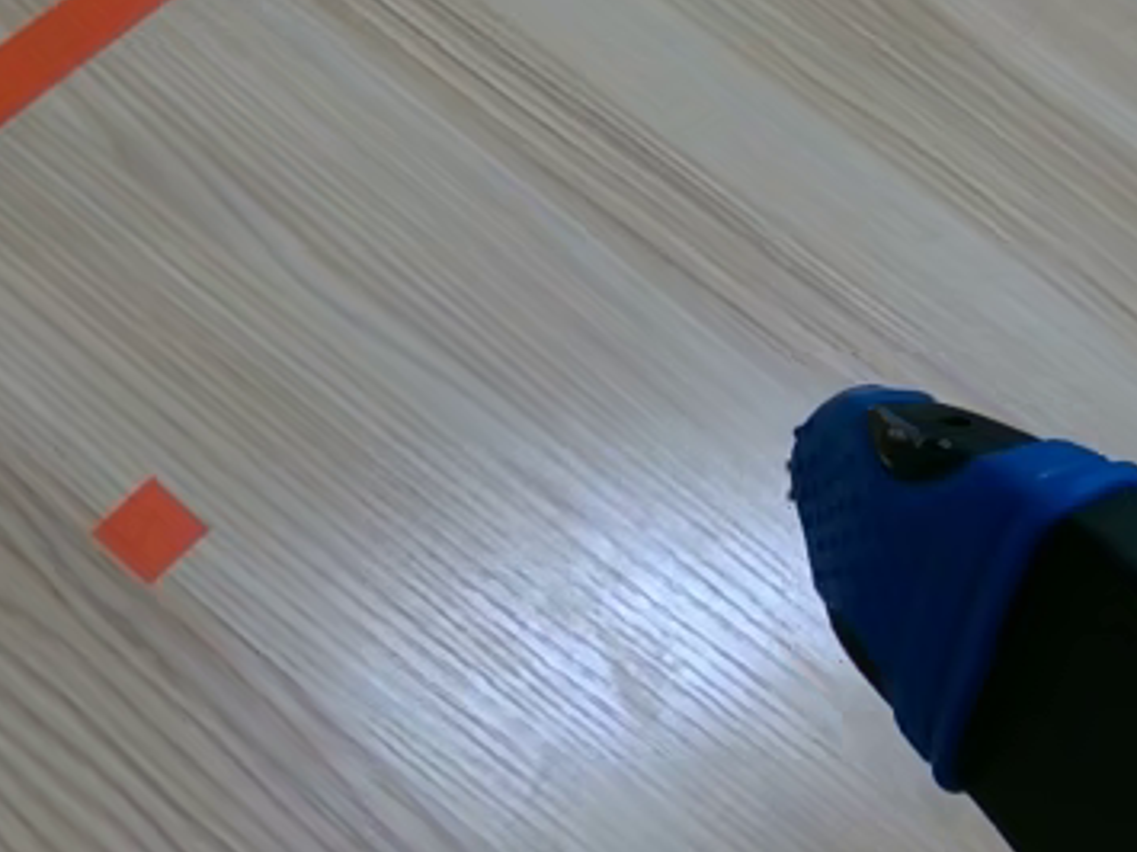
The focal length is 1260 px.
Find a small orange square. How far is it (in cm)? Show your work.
Pixel: (148, 530)
Edges: (118, 560), (177, 501)
Size in the image = √((177 − 118)² + (560 − 501)²) = 83 px
Physical size ≈ 2.0 cm
Depth = focal length × physical size ÷ size in the image = 1260 × 2.0 ÷ 83 = 30.4 cm
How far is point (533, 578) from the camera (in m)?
0.32
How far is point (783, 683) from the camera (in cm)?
32.4
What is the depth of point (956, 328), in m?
0.39
